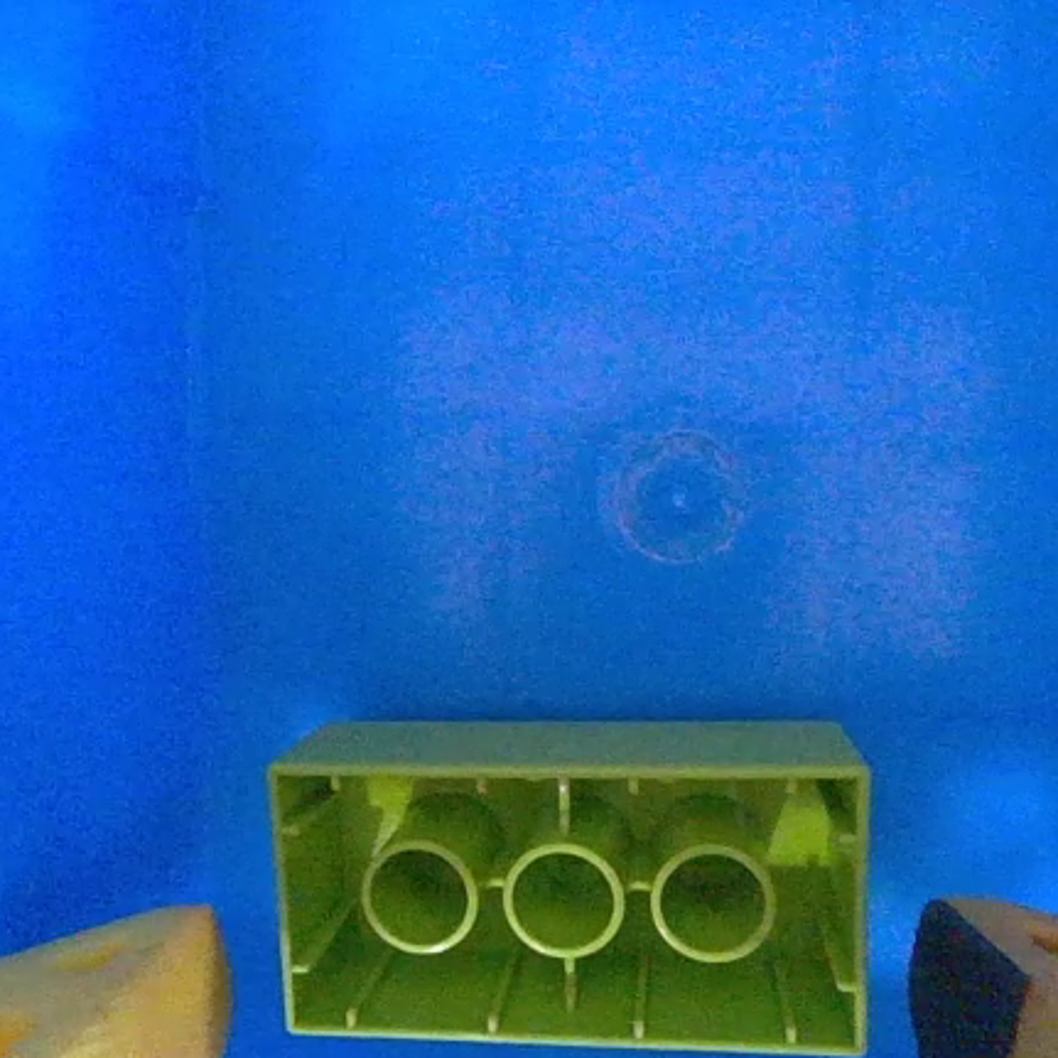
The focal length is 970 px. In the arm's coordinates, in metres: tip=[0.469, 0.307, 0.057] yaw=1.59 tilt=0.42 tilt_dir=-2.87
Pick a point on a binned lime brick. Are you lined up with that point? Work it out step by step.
Binned lime brick: at (568, 897)
Where the gripper would land: (582, 911)
Gap right in the image ≈ -0.002 m
Gap up in the image ≈ 0.000 m
Image right, in the arm's axes = (cos(yaw), sin(yaw)) = (cos(1.59), sin(1.59)) = (-0.019, 1.000)
Image up, in the arm's axes = (-sin(yaw), cos(yaw)) = (-1.000, -0.019)
Move = gap right × image right + gap up × image up = -0.002 × (-0.019, 1.000) + 0.000 × (-1.000, -0.019) = (0.000, -0.002) m
New position = tip + move = (0.469, 0.307) + (0.000, -0.002) = (0.469, 0.305) m
Length of the move = √(0.000² + (-0.002)²) = 0.002 m
Lined up (within 0.02 m)? 0.002 < 0.02, so yes
